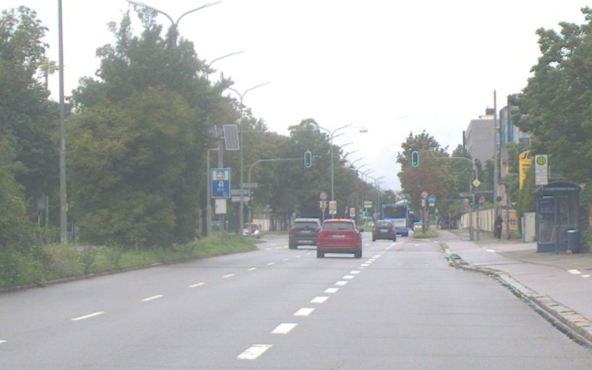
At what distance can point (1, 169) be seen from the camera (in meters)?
46.3

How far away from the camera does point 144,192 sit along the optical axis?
79.9m

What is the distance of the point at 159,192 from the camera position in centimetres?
7982

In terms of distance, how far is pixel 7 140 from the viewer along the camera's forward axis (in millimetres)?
46791

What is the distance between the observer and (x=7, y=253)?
48.5 m

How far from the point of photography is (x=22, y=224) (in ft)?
161

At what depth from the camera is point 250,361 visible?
25.8 metres

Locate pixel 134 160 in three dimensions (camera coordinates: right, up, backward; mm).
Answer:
(-5412, 832, -79424)

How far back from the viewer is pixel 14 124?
1930 inches

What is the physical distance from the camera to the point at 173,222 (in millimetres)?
78901
